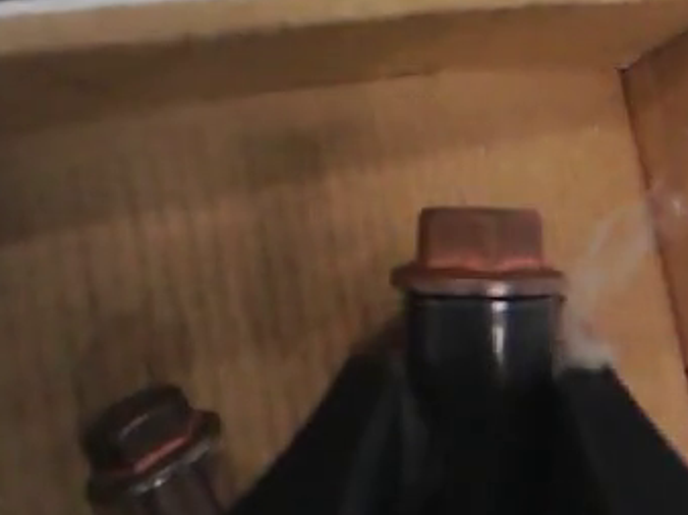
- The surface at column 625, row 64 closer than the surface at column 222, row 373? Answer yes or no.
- no
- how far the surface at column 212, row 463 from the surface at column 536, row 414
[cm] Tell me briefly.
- It's about 8.6 centimeters.
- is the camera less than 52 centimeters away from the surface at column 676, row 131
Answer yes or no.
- yes
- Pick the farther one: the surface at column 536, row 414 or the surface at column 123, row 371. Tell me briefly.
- It would be the surface at column 123, row 371.
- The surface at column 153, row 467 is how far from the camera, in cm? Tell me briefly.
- Roughly 16.7 centimeters from the viewpoint.
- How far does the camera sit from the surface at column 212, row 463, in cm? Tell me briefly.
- I'd say 18.0 centimeters.
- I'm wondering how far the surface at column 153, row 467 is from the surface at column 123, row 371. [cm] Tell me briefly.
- About 2.0 centimeters, straight-line.
